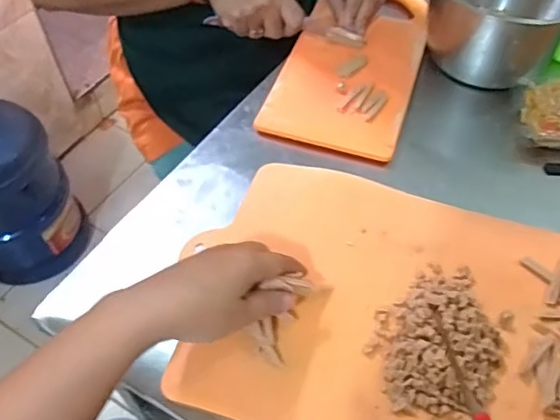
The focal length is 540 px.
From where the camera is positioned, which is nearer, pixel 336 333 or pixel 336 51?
pixel 336 333

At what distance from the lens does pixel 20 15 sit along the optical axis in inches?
48.53

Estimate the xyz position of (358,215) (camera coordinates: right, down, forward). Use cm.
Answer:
(7.1, 0.5, 49.1)

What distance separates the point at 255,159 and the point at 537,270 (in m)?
0.28

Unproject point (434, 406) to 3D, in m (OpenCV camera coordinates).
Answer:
(0.110, 0.140, 0.385)

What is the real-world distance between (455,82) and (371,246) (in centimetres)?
27.5

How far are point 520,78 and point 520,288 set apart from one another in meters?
0.26

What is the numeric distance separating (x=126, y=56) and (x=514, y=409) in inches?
26.04

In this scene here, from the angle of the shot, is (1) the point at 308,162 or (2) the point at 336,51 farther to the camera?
(2) the point at 336,51

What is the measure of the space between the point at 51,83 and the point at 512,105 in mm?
1184

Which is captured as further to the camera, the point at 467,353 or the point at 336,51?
the point at 336,51

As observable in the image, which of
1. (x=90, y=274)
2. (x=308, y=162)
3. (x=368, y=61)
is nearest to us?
(x=90, y=274)

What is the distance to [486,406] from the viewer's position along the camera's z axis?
0.39 metres

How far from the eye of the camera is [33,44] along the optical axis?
1304 millimetres

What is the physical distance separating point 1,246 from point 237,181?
894 millimetres

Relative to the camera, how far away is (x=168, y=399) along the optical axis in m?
0.40

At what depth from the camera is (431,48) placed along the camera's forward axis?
62.6 cm

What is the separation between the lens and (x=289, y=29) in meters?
0.64

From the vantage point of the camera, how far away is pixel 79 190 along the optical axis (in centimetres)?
165.3

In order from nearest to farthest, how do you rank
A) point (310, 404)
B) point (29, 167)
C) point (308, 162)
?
1. point (310, 404)
2. point (308, 162)
3. point (29, 167)

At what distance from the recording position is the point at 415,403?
0.39m

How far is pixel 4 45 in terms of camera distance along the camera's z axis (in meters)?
1.24

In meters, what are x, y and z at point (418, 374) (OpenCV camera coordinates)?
(0.101, 0.119, 0.392)
